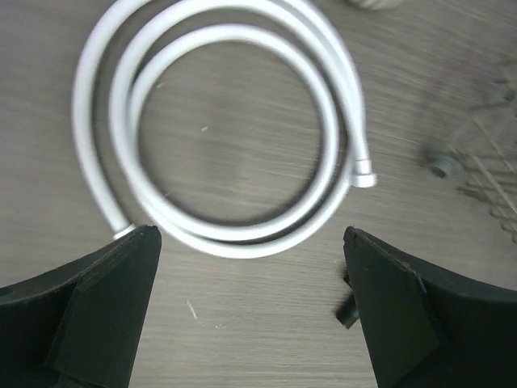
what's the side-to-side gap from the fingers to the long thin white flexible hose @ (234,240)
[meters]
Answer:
With respect to the gripper tips, the lateral displacement of the long thin white flexible hose @ (234,240) is 0.020 m left.
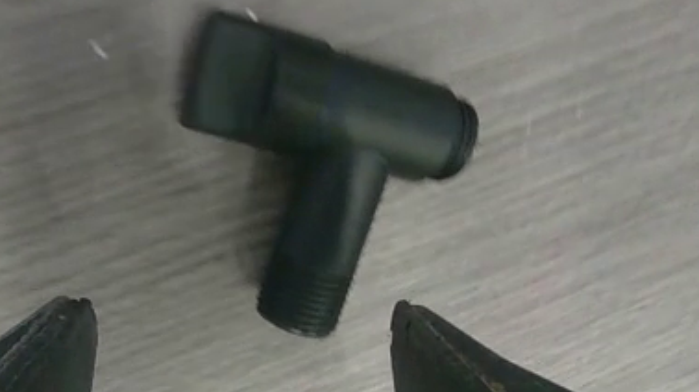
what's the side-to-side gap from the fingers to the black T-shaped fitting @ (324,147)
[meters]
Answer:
With respect to the gripper tips, the lateral displacement of the black T-shaped fitting @ (324,147) is 0.017 m right.
